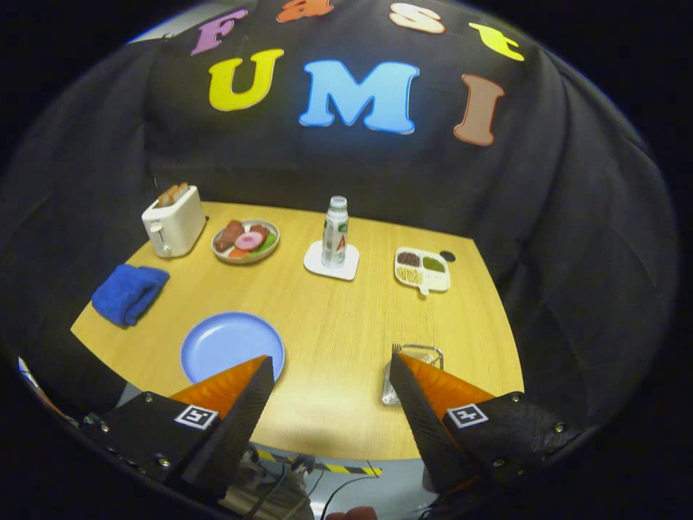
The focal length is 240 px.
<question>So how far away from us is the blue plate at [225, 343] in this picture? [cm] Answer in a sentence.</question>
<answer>The blue plate at [225, 343] appears at a camera distance of 38.0 cm.</answer>
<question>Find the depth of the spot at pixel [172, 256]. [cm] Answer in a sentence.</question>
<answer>Looking through the camera, the spot at pixel [172, 256] is about 57.2 cm away.</answer>
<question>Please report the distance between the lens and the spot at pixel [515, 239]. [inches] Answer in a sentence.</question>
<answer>The z-distance from the camera to the spot at pixel [515, 239] is 27.6 in.</answer>
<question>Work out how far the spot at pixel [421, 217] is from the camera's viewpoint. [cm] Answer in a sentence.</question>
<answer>Seen from the camera, the spot at pixel [421, 217] lies at a depth of 78.5 cm.</answer>
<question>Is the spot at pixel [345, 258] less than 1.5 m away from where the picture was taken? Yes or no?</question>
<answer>Yes</answer>
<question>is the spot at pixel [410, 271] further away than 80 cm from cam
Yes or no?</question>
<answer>No</answer>
